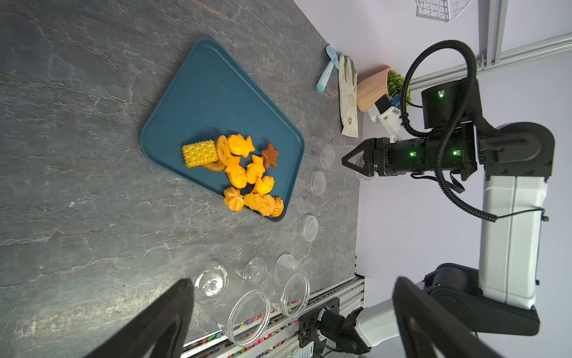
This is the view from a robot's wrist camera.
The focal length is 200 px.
Compute the depth of the blue spatula at (325,75) in camera coordinates. (in inches) A rough figure will do.
Answer: 23 in
How far apart are the blue spatula at (325,75) and point (141,158) in real space, point to point, in inches? A rough figure will do.
Answer: 20 in
Would you say point (358,215) or point (275,324) is farther from the camera?
Answer: Point (358,215)
Camera distance of point (100,56), in inches? A rough figure will do.
Answer: 9 in
